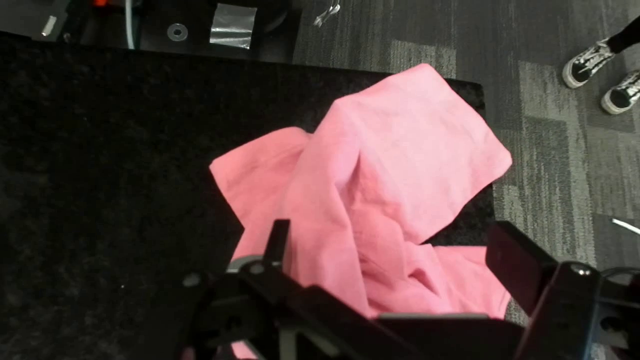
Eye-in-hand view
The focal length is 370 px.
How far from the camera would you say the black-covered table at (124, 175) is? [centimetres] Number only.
23.8
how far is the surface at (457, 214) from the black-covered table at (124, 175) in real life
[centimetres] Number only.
22.3
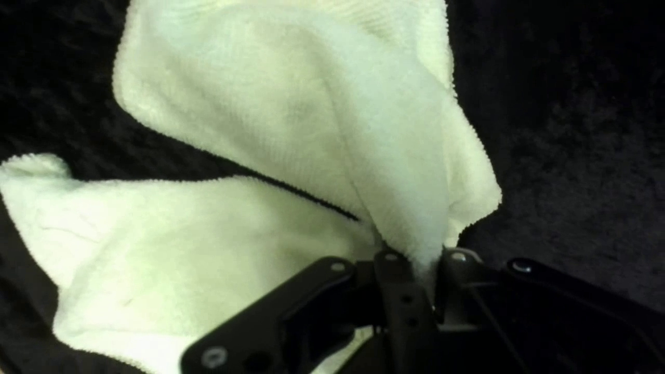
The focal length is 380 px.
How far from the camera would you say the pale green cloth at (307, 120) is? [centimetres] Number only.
14.4
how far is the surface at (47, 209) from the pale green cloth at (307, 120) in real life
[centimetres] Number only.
11.6
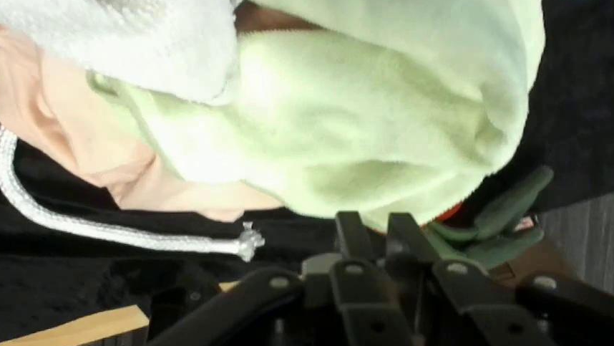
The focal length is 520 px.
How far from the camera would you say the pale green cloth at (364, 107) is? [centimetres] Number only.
29.3
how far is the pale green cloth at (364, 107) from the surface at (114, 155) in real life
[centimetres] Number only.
14.4
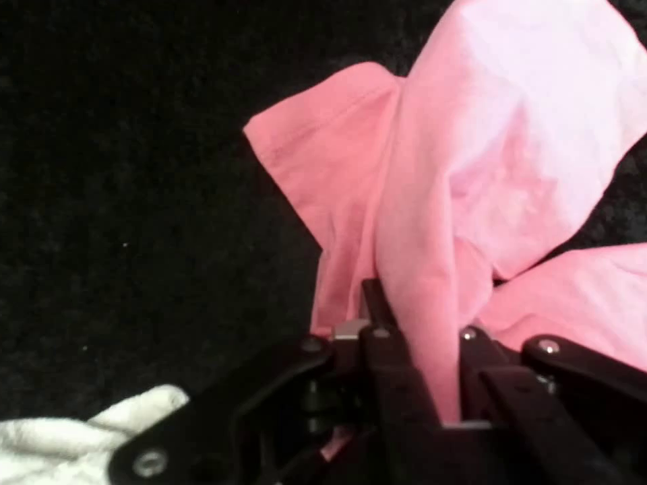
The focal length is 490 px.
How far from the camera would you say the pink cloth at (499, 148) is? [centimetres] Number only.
17.8
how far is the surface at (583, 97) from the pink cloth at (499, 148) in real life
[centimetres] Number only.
4.9
